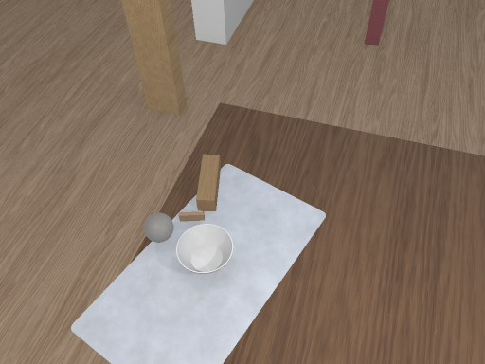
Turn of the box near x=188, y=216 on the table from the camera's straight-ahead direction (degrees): 90 degrees
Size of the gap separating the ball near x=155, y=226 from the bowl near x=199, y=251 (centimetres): 3.6 centimetres
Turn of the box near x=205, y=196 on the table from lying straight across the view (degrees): 87 degrees
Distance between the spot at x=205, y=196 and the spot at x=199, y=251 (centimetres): 14.1 centimetres
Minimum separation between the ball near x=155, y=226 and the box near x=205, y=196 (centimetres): 7.8 centimetres
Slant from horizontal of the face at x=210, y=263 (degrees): 0 degrees
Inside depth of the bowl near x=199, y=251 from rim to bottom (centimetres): 4.7 centimetres
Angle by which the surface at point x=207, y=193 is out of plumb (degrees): 90 degrees
